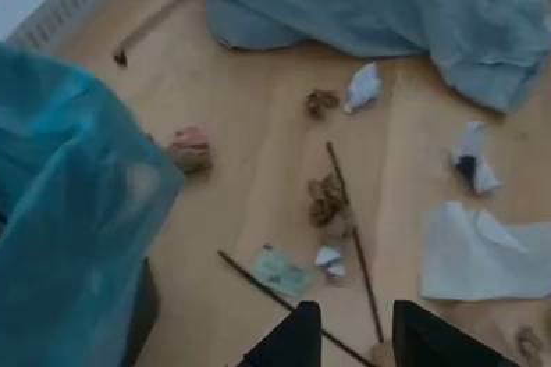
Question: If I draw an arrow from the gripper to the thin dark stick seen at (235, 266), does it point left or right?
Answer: left

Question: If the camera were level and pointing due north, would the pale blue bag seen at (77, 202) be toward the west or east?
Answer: west

